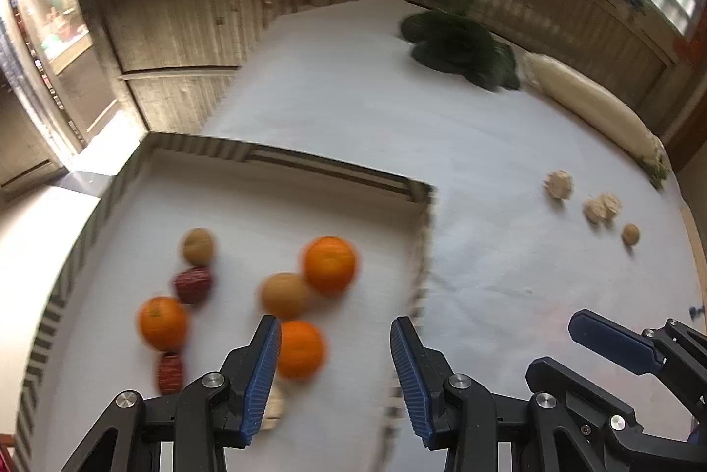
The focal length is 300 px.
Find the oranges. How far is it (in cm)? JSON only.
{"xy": [330, 264], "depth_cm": 16.2}
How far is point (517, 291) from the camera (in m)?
0.190
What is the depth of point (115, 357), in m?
0.152
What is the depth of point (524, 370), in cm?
16.5
